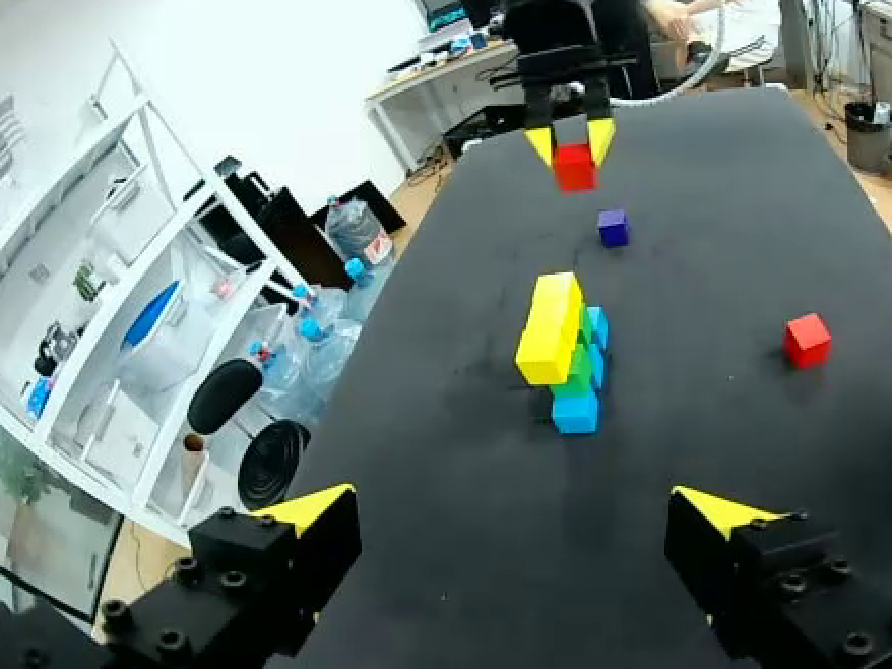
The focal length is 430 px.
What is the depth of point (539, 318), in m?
0.327
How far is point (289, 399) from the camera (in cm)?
127.1
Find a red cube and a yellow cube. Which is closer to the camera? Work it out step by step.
Red cube: at (807, 342), depth ≈ 27.8 cm
Yellow cube: at (551, 332), depth ≈ 31.4 cm
Depths: 27.8 < 31.4
Answer: red cube
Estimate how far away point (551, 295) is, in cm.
33.8
